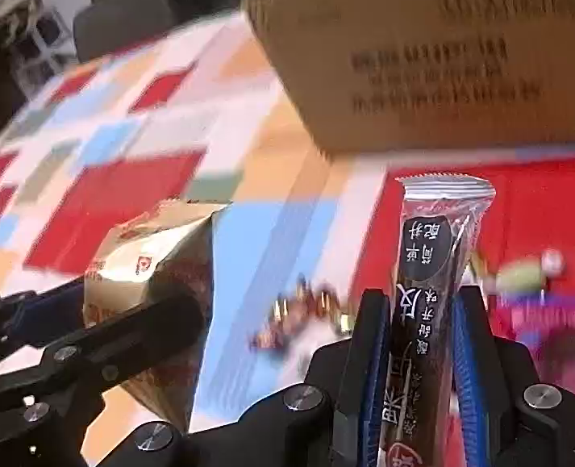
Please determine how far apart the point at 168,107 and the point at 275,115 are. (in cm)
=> 21.4cm
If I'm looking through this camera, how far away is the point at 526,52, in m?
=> 0.243m
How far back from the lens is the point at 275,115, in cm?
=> 49.3cm
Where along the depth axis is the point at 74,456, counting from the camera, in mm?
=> 98mm
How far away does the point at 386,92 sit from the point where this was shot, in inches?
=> 12.5in
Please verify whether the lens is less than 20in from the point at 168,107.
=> no
